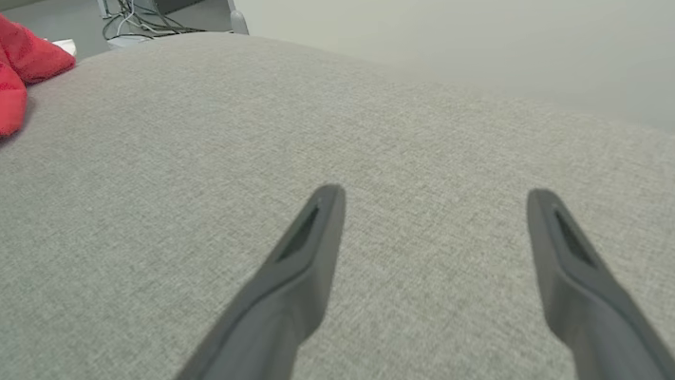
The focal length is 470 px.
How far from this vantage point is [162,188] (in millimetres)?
255

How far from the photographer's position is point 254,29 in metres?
1.014

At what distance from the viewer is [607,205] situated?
18.4 cm

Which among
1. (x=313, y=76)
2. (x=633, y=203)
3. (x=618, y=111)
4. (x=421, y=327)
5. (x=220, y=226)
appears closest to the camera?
(x=421, y=327)

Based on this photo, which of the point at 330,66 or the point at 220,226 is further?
the point at 330,66

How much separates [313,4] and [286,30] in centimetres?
11.7

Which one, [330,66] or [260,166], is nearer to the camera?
[260,166]

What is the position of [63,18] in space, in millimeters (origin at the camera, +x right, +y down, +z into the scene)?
(-1069, -683, 2060)

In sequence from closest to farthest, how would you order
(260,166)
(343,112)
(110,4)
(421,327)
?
1. (421,327)
2. (260,166)
3. (343,112)
4. (110,4)

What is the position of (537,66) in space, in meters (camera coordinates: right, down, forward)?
(0.254, -0.160, 0.556)

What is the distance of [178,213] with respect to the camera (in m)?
0.233

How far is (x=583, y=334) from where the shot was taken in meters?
0.069

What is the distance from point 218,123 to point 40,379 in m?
0.175

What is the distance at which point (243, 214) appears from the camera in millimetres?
223

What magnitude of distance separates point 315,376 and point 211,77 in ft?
0.985

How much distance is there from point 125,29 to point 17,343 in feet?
6.144

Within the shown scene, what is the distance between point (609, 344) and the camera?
0.064 m

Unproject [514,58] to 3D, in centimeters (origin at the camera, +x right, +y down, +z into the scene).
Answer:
(23.0, -17.5, 57.7)

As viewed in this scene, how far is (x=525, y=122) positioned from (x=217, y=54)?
305 millimetres

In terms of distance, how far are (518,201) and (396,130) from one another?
0.097 meters

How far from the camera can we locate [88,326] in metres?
0.185

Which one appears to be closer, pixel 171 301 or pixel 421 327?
pixel 421 327

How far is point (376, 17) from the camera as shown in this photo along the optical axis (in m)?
0.733
